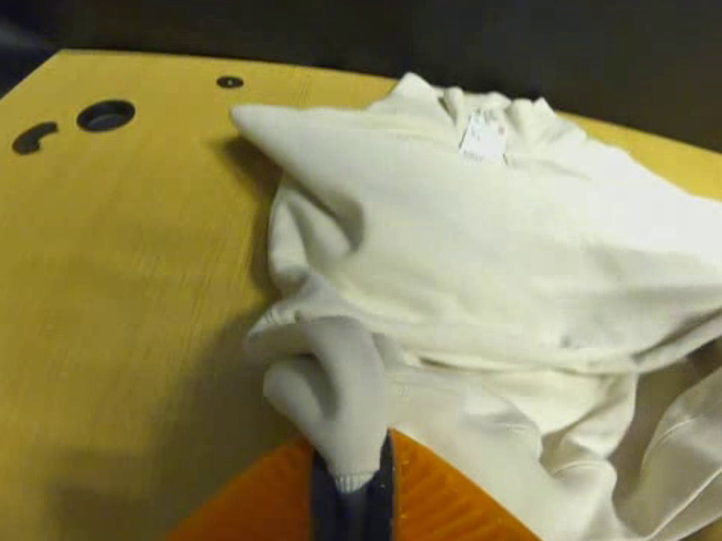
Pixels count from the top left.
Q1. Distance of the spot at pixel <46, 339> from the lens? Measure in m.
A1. 0.234m.

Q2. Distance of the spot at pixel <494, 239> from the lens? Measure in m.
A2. 0.270m.

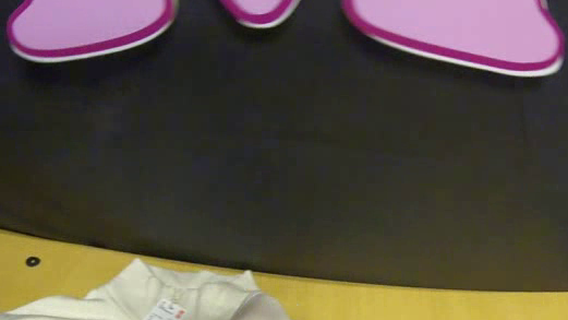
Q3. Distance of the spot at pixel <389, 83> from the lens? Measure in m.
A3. 0.221m.

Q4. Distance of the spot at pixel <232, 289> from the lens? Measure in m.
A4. 0.393m.

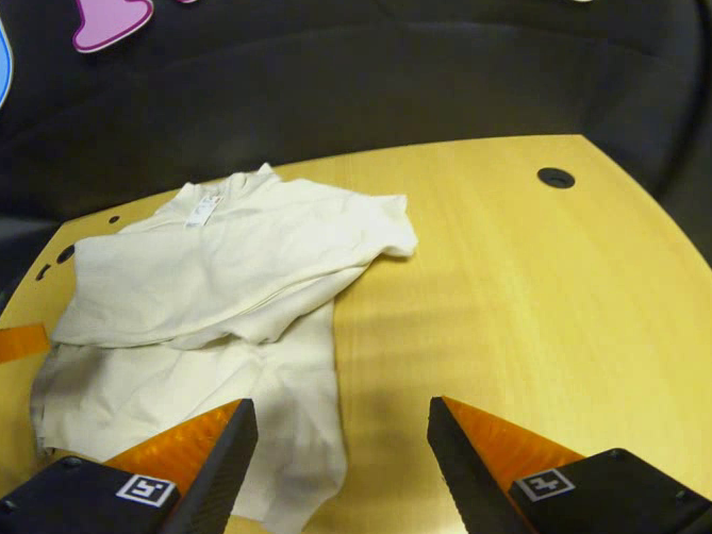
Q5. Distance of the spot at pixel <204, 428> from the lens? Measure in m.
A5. 0.112m.

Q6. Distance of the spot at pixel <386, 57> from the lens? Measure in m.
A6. 0.361m.

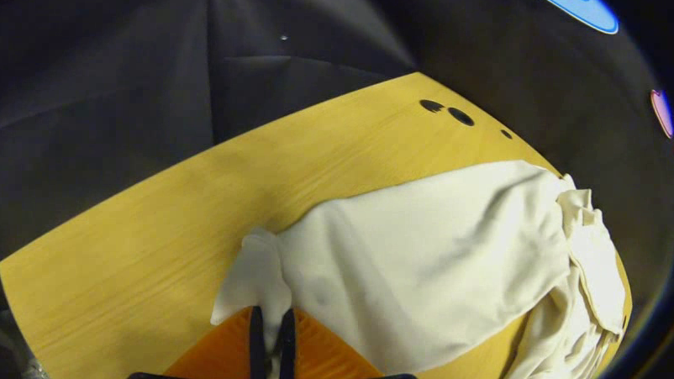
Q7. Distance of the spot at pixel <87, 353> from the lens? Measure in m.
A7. 0.075m.

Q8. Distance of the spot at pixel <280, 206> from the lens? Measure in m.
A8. 0.198m.

